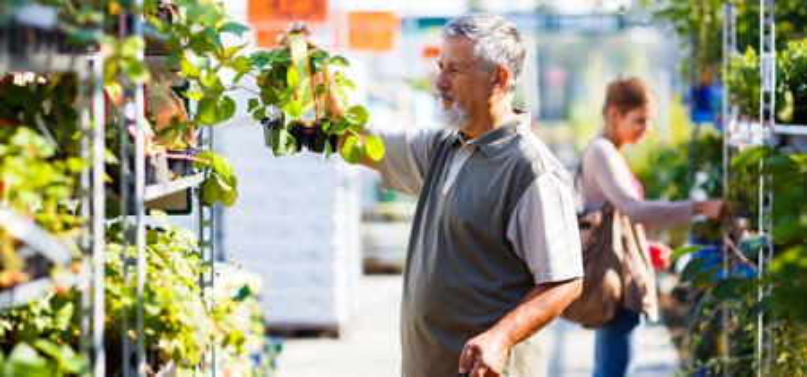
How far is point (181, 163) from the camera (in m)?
3.111
